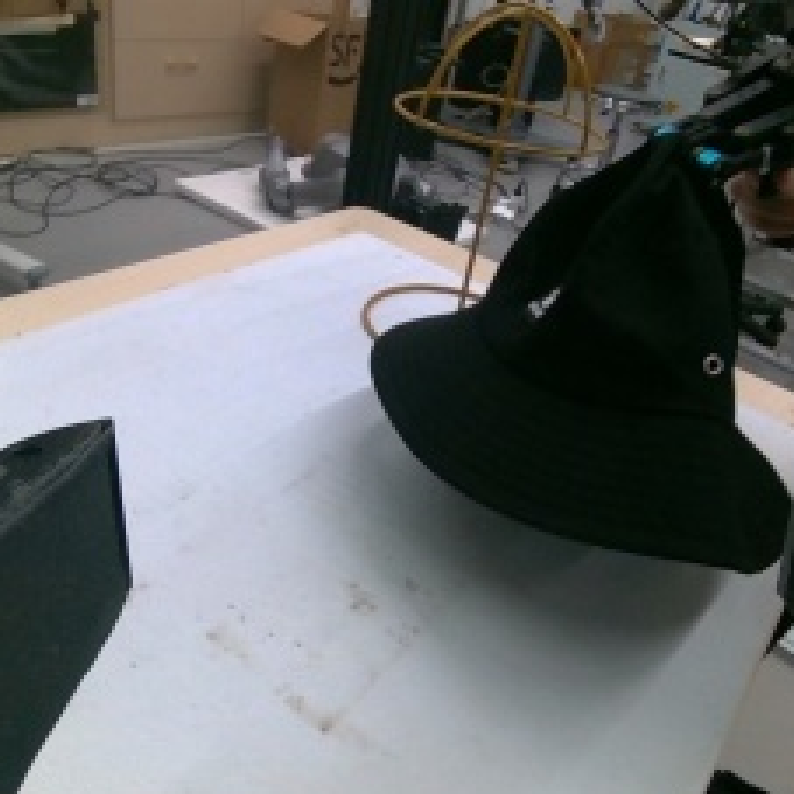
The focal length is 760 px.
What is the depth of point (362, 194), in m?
1.76
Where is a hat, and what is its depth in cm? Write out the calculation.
Position in the image: (554, 393)
Edge pixels: (512, 253), (760, 569)
Size in pixels = √((760 − 512)² + (569 − 253)²) = 402 px
Actual size ≈ 23.5 cm
Depth = focal length × actual size / size in pixels = 760 × 23.5 / 402 = 44.4 cm
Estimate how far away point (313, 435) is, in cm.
50.7
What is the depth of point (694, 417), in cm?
42.6
